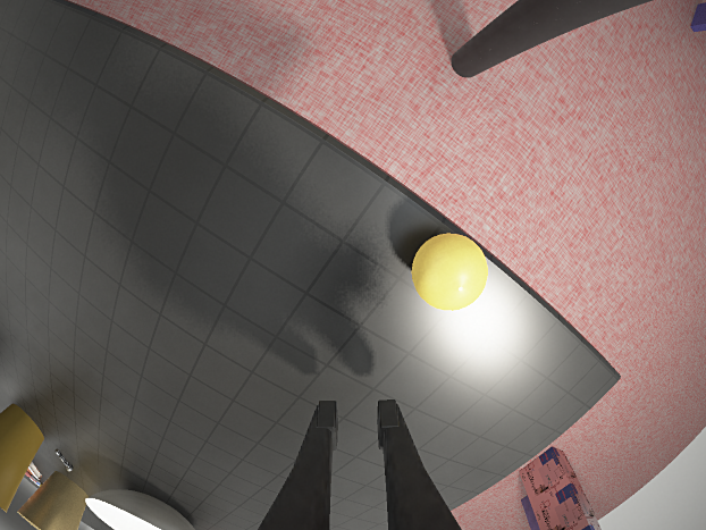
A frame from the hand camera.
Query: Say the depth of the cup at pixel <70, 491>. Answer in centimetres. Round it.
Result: 22
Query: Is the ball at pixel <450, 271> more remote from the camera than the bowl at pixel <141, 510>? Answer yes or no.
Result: no
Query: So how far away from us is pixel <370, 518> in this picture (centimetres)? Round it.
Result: 19
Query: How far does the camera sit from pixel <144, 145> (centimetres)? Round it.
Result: 10
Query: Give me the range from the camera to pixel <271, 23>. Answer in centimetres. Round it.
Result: 73
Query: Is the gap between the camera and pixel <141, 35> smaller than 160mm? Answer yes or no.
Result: yes
